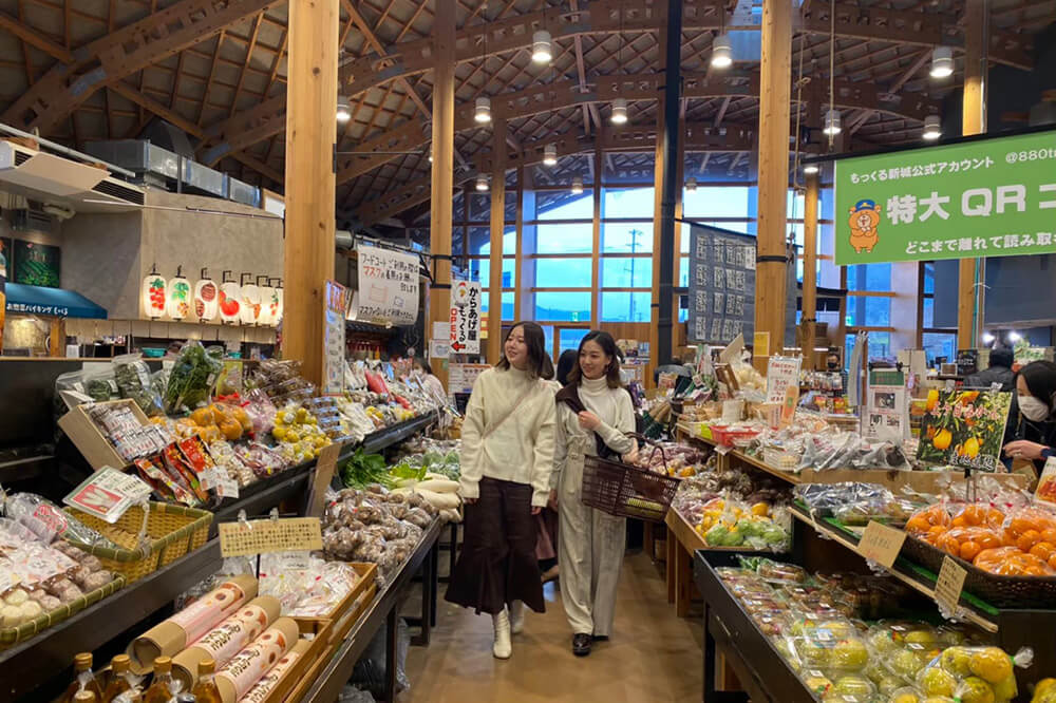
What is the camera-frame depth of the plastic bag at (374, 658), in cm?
298.2
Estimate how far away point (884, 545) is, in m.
2.041
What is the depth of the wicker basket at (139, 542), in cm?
190.5
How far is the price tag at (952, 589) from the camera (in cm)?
170.5
